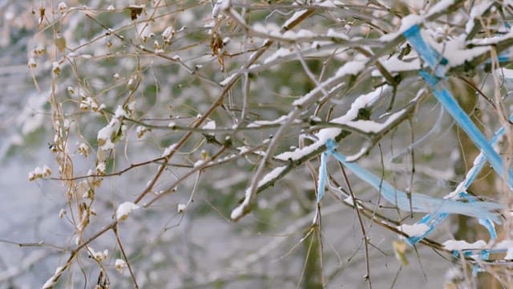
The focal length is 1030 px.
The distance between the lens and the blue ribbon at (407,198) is 4.9 feet.
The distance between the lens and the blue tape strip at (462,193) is 5.5 feet.
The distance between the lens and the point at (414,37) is 4.3 feet.
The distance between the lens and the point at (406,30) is 4.2 feet.
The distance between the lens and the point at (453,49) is 4.4 feet.
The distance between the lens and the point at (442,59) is 4.3 feet.
